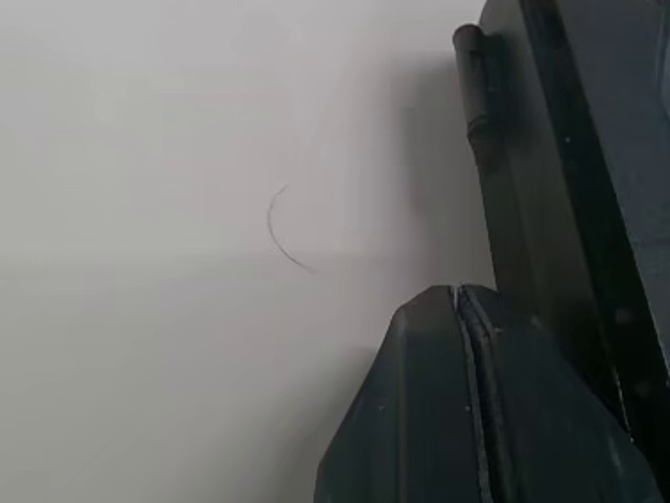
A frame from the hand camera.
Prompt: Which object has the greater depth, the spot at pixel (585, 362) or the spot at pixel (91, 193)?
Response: the spot at pixel (91, 193)

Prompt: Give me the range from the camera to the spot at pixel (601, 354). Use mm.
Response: 80 mm

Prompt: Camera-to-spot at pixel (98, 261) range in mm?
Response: 104 mm

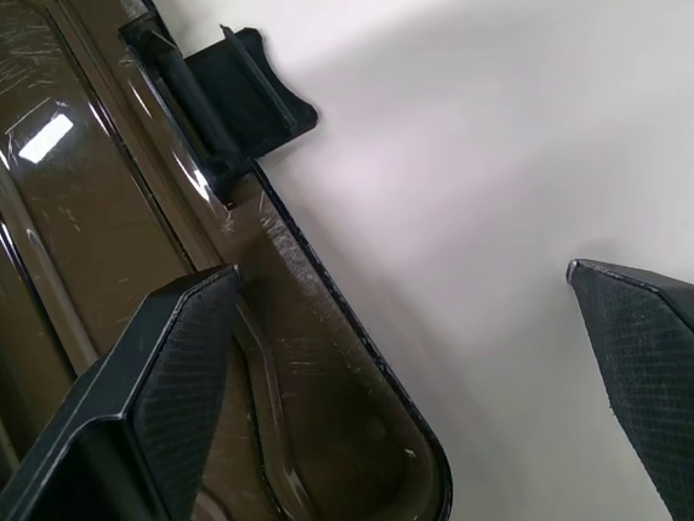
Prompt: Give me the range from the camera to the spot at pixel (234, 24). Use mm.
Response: 124 mm

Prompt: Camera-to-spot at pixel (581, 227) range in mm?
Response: 109 mm

